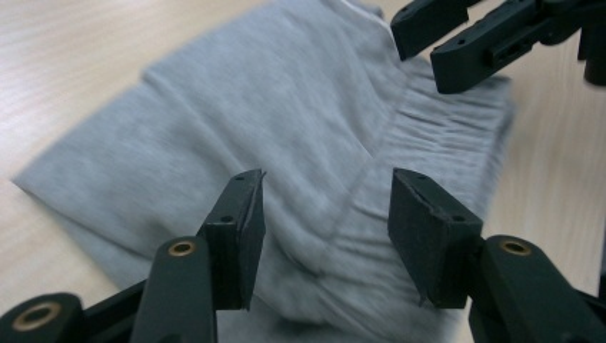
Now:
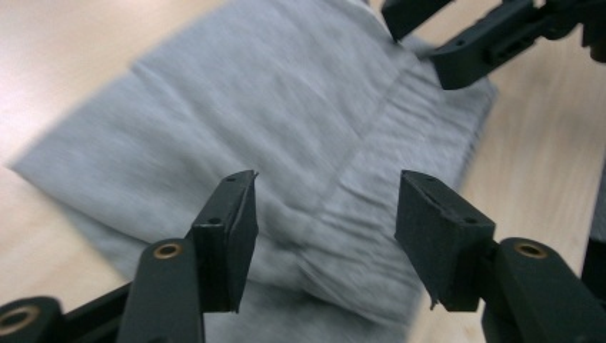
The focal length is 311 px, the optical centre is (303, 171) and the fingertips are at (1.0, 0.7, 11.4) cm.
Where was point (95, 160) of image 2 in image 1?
[104, 171]
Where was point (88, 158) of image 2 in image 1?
[98, 168]
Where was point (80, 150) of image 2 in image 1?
[90, 160]
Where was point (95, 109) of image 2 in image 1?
[104, 115]
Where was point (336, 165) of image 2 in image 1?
[349, 186]
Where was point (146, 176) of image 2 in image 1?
[156, 190]
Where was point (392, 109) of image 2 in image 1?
[403, 119]
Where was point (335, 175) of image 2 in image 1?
[348, 196]
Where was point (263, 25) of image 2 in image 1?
[275, 36]
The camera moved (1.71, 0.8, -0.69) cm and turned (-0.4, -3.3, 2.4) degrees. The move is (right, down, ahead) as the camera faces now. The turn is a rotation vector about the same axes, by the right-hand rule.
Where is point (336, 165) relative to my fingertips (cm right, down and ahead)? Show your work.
In image 1: (349, 186)
Lens distortion: small
Corrected for the turn = (349, 186) rotated by (0.4, 3.3, -2.4) degrees = (368, 182)
Shift in x = 368 - 336 = 32 px
Pixels from centre = 368 - 303 = 65 px
Depth = (focal length * move right - pixels from centre * move ahead) / shift = (311 * 1.71 - 65 * (-0.69)) / 32 = (531.81 - (-44.85)) / 32 = 576.66 / 32 = 18.0 cm
Right of the camera = (x - centre x) * depth / focal length = (336 - 303) * 18.0 / 311 = 1.9 cm
Down from the camera = (y - centre y) * depth / focal length = (165 - 171) * 18.0 / 311 = -0.3 cm
From the fingertips = (right, down, depth) - fingertips = (1.9, -0.3, 18.0) - (1.0, 0.7, 11.4) = (0.9, -1.0, 6.6) cm
Between the fingers? no
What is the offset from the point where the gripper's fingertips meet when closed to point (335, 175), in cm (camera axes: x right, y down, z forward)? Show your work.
In image 1: (348, 196)
Lens distortion: small
Corrected for the turn = (348, 196) rotated by (0.4, 3.3, -2.4) degrees = (367, 192)
Shift in x = 367 - 335 = 32 px
Pixels from centre = 367 - 303 = 64 px
Depth = (focal length * move right - pixels from centre * move ahead) / shift = (311 * 1.71 - 64 * (-0.69)) / 32 = (531.81 - (-44.16)) / 32 = 575.97 / 32 = 18.0 cm
Right of the camera = (x - centre x) * depth / focal length = (335 - 303) * 18.0 / 311 = 1.9 cm
Down from the camera = (y - centre y) * depth / focal length = (175 - 171) * 18.0 / 311 = 0.2 cm
From the fingertips = (right, down, depth) - fingertips = (1.9, 0.2, 18.0) - (1.0, 0.7, 11.4) = (0.9, -0.5, 6.6) cm
Between the fingers? no
